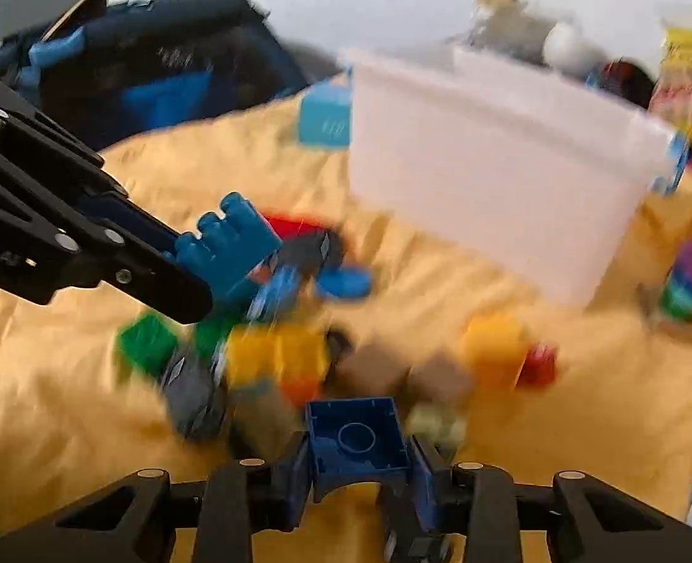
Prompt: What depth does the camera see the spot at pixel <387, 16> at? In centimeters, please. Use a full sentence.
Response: In this image, the depth of the spot at pixel <387, 16> is roughly 91.1 centimeters.

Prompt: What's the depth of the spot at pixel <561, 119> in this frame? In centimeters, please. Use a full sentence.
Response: The distance between the lens and the spot at pixel <561, 119> is 25.1 centimeters.

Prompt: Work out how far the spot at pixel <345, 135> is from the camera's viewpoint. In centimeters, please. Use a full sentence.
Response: The spot at pixel <345, 135> appears at a camera distance of 49.4 centimeters.

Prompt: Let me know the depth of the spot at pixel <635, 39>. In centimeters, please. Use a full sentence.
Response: The range from the camera to the spot at pixel <635, 39> is 58.0 centimeters.

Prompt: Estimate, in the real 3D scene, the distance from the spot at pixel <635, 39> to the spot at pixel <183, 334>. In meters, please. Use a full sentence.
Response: In the real scene, the spot at pixel <635, 39> and the spot at pixel <183, 334> are separated by 0.783 meters, point to point.

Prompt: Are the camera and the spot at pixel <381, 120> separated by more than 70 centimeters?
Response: No

